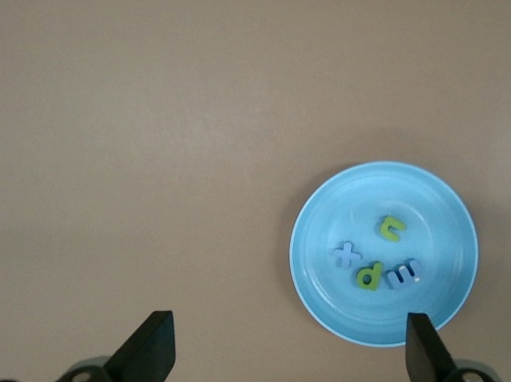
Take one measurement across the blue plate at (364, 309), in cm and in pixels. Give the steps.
Physical span ~ 20.0 cm
Edges: (297, 291), (469, 214)
Span in the image = sqrt((469 - 297)**2 + (291 - 214)**2) = 188 px
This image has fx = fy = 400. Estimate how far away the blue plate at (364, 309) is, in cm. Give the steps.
Depth = focal length * physical span / span in the image = 400 * 20.0 / 188 = 42.6 cm
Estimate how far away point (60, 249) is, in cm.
44.9
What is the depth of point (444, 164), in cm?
44.0
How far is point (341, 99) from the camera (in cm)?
43.8
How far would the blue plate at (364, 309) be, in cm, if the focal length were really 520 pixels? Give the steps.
Depth = focal length * physical span / span in the image = 520 * 20.0 / 188 = 55.3 cm
